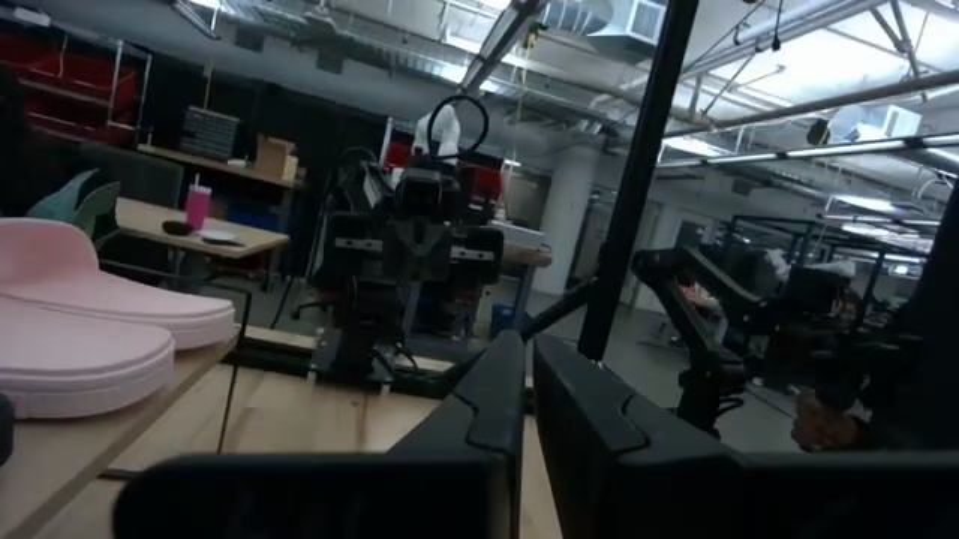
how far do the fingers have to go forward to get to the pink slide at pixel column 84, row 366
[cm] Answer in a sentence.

The along-axis distance from the fingertips to the pink slide at pixel column 84, row 366 works out to 10.5 cm.

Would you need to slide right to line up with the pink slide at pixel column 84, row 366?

No

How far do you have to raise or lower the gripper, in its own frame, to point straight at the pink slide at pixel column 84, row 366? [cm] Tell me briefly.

Go 6.6 cm down.

